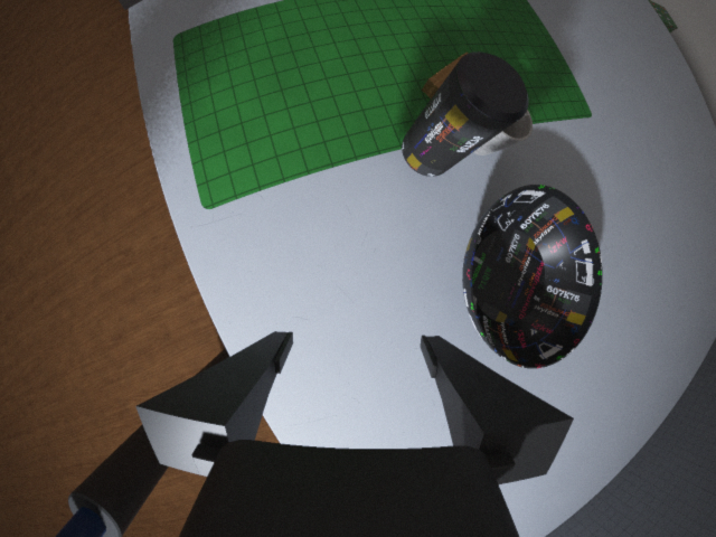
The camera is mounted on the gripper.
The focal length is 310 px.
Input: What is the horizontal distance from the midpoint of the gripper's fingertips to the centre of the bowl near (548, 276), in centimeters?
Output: 17.5
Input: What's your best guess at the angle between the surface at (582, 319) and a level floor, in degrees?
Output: 77
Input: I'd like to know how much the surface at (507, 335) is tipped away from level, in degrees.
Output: 52
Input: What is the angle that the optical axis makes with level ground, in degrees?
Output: 82
